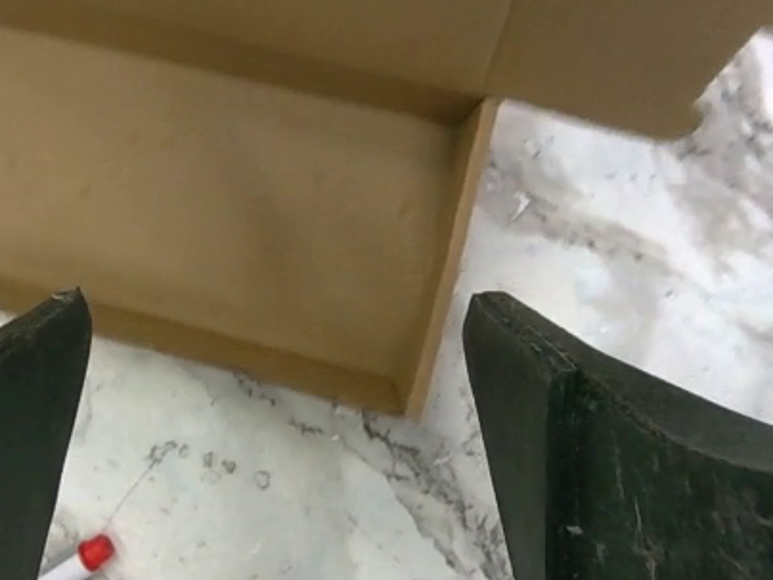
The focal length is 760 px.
- For the slowest grab of the red-capped marker @ 96,550, should the gripper parked at the right or left edge of the picture be used?
= right
- Suppose a sheet of paper hides the photo's right half. Would most of the box @ 198,37 be hidden?
= no
- If someone accidentally deleted half the image and the part of the box @ 198,37 vanished, which half went, left or right?
= left
